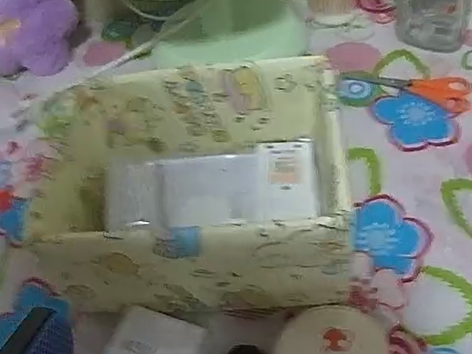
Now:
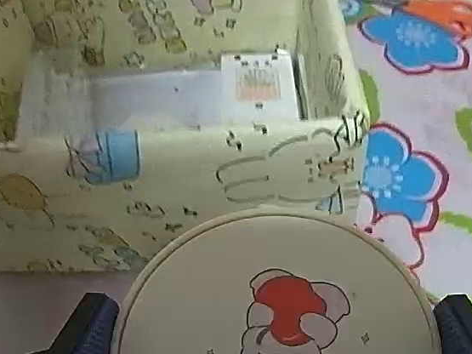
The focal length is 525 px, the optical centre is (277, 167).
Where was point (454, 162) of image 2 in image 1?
[437, 225]
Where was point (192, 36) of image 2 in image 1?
[234, 130]
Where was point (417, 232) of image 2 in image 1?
[403, 282]
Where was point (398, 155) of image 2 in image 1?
[393, 221]
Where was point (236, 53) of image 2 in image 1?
[268, 142]
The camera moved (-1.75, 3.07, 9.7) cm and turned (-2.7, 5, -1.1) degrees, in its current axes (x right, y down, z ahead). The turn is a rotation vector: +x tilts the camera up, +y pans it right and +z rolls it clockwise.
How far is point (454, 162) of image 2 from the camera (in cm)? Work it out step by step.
Match in image 1: (437, 225)
Lens distortion: too large to triangulate
Estimated depth: about 29.6 cm
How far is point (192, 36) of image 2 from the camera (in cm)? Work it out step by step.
Match in image 1: (234, 130)
Lens distortion: too large to triangulate
Estimated depth: about 31.3 cm
